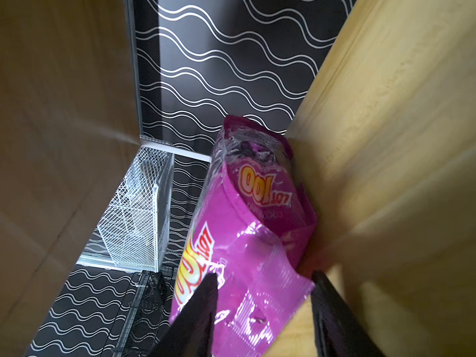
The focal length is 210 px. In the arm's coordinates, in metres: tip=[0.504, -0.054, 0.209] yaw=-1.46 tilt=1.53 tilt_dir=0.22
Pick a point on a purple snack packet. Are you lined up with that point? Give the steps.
Purple snack packet: at (251, 224)
Going straight down, the gripper lands at: (272, 285)
Error right in the image ≈ 0.013 m (measured parallel to the ground, though from here the point appears left of the landing spot)
Error up in the image ≈ 0.018 m
Image right, in the arm's axes = (cos(yaw), sin(yaw)) = (cos(-1.46), sin(-1.46)) = (0.111, -0.994)
Image up, in the arm's axes = (-sin(yaw), cos(yaw)) = (0.994, 0.111)
Move = error right * image right + error up * image up = 0.013 * (0.111, -0.994) + 0.018 * (0.994, 0.111) = (0.019, -0.011) m
New position = tip + move = (0.504, -0.054) + (0.019, -0.011) = (0.523, -0.065) m
Distance to move = sqrt(0.019^2 + (-0.011)^2) = 0.022 m
Lined up (within 0.02 m)? 0.022 >= 0.02, so no
